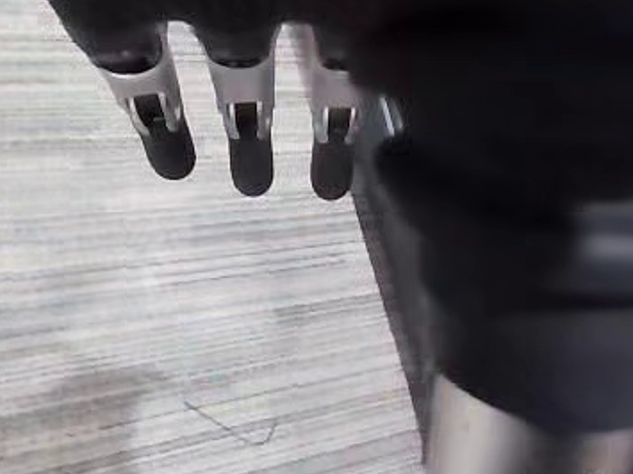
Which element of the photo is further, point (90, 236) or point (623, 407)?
point (90, 236)

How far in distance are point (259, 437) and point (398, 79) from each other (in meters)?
0.557

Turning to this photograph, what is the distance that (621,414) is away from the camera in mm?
69

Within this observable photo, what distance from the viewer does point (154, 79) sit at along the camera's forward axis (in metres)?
0.131

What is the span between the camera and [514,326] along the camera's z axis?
68 millimetres

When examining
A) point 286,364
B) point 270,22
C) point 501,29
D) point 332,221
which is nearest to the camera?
point 501,29

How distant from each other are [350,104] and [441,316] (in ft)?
0.310

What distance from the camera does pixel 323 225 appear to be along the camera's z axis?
0.718 m

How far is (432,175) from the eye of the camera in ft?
0.226

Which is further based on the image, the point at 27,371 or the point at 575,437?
the point at 27,371

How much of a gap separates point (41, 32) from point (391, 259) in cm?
52.6

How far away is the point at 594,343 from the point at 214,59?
0.107 meters

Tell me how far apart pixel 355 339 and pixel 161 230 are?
0.877ft

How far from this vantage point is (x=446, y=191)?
0.067 metres

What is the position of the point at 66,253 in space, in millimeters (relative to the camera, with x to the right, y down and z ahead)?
(-275, 20, 599)

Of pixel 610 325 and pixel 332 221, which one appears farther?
pixel 332 221

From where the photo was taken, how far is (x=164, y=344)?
0.583 meters

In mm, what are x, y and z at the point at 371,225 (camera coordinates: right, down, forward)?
(75, -14, 739)

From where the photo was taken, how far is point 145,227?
0.643 metres

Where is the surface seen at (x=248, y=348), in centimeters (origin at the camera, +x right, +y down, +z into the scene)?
(-7.8, 12.8, 61.0)

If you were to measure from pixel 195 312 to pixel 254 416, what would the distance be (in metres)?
0.135

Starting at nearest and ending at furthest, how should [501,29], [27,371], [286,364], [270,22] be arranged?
[501,29] → [270,22] → [27,371] → [286,364]

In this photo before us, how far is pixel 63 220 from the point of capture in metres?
0.616
